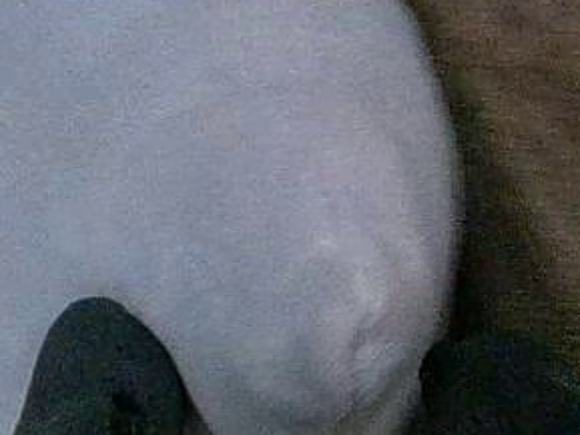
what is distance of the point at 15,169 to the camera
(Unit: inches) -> 4
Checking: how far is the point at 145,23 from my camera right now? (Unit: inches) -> 4
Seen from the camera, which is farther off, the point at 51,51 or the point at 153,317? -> point at 51,51
